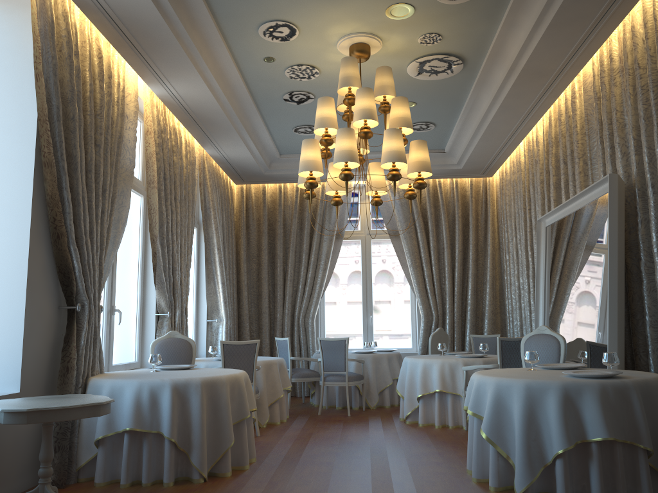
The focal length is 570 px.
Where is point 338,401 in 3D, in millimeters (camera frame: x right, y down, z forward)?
(155, 2408, 8841)

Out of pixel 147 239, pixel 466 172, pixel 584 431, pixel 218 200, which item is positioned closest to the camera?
pixel 584 431

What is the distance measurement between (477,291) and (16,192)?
27.0 ft

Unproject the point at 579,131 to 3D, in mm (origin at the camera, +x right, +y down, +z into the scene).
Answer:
(2984, -1375, 6794)

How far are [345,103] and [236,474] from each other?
3.71 m

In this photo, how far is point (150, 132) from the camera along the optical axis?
6.95 meters

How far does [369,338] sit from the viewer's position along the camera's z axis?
1102cm

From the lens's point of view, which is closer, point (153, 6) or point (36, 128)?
point (36, 128)

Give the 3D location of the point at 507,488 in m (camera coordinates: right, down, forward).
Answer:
(1.35, 1.83, 4.31)

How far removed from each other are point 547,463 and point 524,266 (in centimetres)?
550

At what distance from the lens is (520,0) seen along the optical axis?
212 inches

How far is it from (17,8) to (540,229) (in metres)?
6.32

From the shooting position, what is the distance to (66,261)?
193 inches

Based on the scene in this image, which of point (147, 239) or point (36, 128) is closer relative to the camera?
point (36, 128)

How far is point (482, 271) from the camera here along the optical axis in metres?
10.8

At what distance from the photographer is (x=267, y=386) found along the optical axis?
7.47 m

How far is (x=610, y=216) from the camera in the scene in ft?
17.2

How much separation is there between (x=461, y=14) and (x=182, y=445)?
15.8 ft

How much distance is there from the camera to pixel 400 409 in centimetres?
768

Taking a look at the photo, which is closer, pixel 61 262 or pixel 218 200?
pixel 61 262

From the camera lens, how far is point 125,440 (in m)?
4.57

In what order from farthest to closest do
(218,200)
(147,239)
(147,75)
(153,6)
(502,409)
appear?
1. (218,200)
2. (147,239)
3. (147,75)
4. (153,6)
5. (502,409)

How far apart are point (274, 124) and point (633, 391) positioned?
6.21 m
